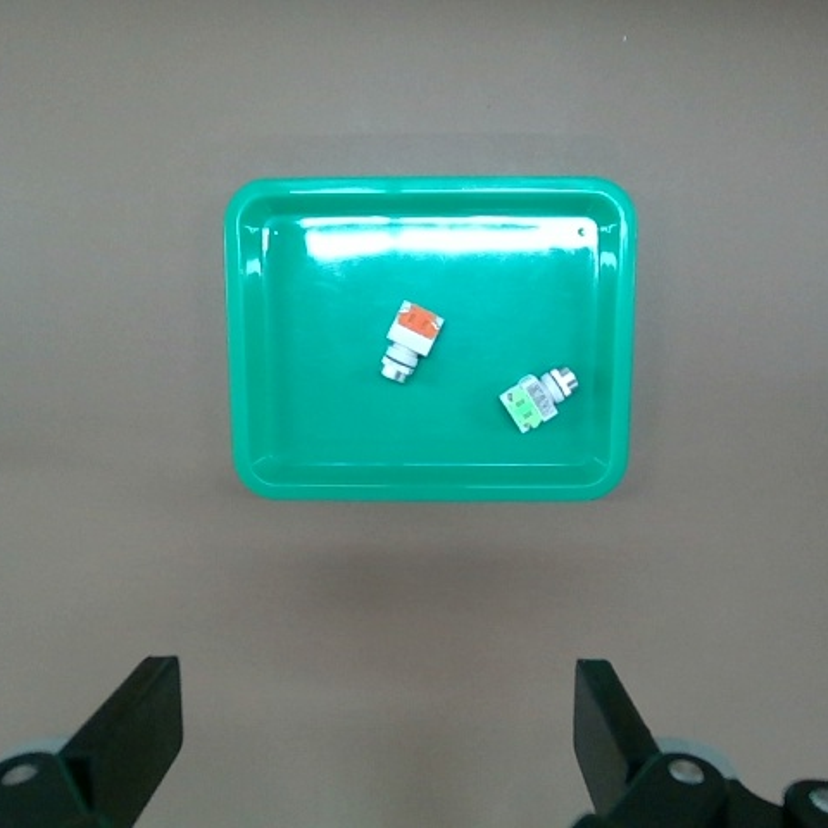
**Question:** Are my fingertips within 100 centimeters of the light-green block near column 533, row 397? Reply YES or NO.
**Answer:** YES.

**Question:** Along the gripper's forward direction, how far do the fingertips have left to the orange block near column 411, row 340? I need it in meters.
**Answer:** Around 0.387 meters.

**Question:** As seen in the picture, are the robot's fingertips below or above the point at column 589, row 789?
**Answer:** Above.

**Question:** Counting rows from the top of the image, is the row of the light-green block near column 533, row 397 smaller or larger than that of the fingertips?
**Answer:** Smaller.

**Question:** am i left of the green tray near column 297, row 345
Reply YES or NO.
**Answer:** NO.

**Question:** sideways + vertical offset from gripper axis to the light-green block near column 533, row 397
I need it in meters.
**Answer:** 0.101 meters to the right, 0.048 meters up.

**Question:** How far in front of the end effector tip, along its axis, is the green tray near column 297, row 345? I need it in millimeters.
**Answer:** Around 423 millimeters.

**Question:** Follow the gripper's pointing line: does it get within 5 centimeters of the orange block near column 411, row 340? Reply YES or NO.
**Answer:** NO.

